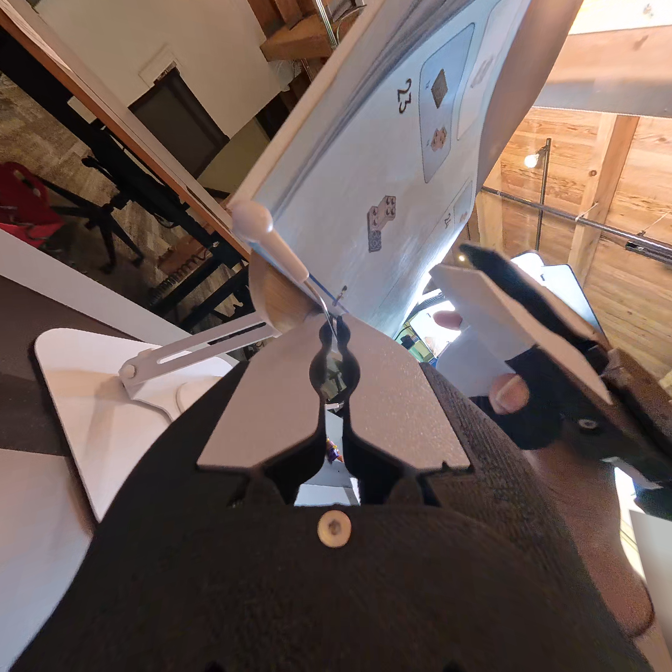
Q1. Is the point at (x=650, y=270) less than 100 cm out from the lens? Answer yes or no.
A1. no

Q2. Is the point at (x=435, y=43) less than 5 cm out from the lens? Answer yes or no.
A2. no

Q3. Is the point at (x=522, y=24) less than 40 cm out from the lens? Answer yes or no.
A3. yes

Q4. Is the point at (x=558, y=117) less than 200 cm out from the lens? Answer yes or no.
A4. no

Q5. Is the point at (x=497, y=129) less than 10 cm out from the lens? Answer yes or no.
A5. no

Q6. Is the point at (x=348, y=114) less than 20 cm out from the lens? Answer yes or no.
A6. yes

